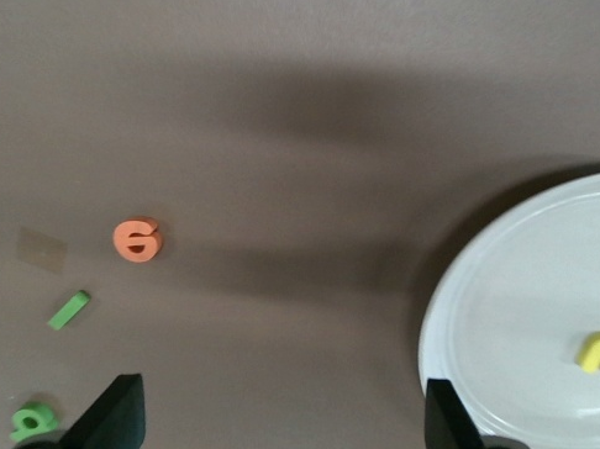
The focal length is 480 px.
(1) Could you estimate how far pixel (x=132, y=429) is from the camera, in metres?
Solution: Approximately 0.144 metres.
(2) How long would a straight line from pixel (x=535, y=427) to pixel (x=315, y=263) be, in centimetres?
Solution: Approximately 16.6 centimetres.
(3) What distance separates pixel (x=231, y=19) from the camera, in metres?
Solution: Approximately 0.231 metres.
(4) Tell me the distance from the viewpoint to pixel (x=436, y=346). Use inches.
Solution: Approximately 10.1 inches.
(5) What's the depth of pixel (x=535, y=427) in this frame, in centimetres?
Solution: Approximately 28.1 centimetres.
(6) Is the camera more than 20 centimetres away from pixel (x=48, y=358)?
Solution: Yes.
